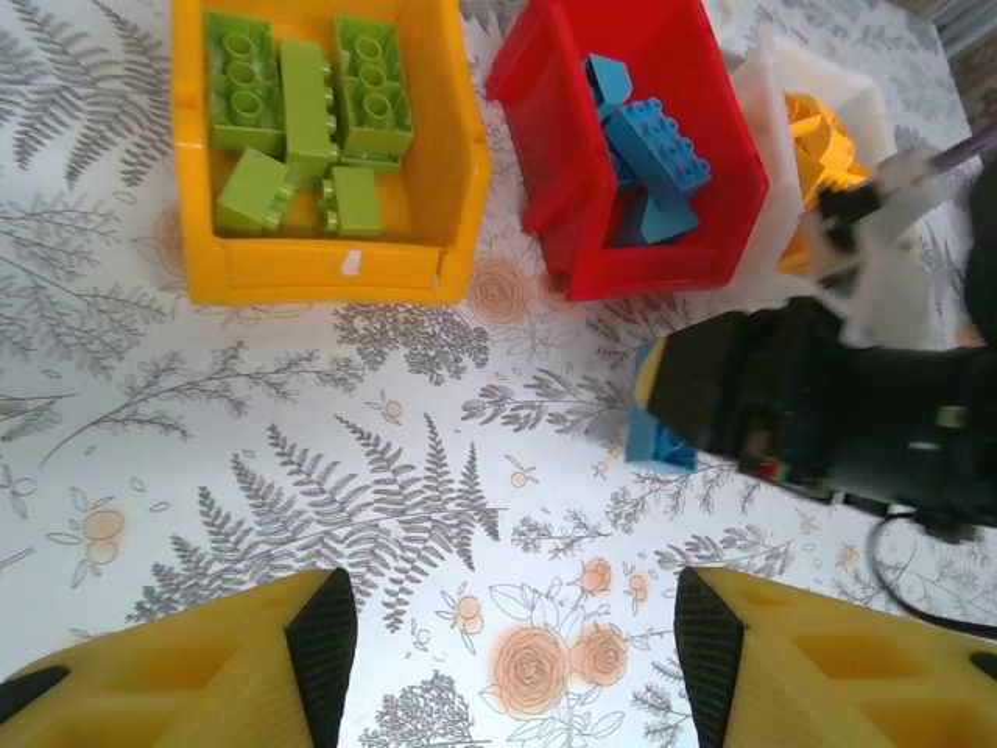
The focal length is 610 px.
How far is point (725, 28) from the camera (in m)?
0.509
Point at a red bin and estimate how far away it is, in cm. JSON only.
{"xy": [623, 281], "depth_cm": 33.3}
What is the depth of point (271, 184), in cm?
26.2
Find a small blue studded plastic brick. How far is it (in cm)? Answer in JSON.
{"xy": [661, 448], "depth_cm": 29.5}
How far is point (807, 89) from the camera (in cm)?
42.9
